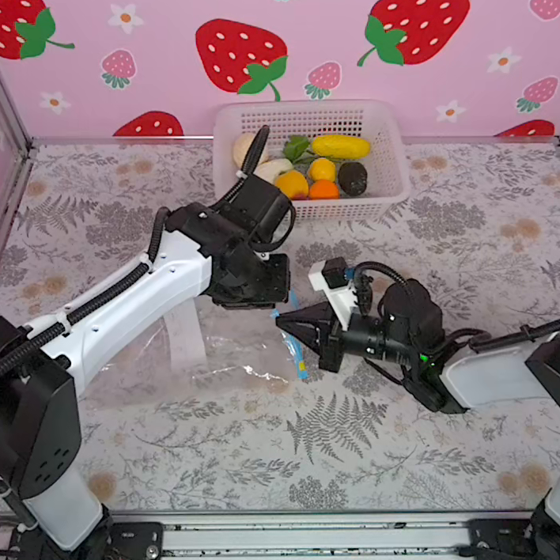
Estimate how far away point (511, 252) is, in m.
1.07
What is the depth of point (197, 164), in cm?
120.9
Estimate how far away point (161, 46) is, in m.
1.10
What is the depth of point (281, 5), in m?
1.04
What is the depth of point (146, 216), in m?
1.11
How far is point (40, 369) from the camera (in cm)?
44.3
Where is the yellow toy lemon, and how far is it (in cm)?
(322, 170), 113.0 cm
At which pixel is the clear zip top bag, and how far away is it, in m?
(225, 353), 0.938 m
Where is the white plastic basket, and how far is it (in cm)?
(379, 121), 115.0 cm
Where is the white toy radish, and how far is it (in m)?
(270, 170), 1.126 m
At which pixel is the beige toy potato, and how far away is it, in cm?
(240, 145), 115.8 cm
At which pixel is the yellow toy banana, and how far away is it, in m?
(334, 146), 1.168 m
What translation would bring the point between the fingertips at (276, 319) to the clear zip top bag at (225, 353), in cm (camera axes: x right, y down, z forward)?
-8.1, 7.7, 10.3
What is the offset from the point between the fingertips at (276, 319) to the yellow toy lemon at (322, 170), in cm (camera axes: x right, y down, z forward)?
9.5, -22.9, 29.5
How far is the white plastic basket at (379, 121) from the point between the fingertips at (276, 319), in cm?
50.1
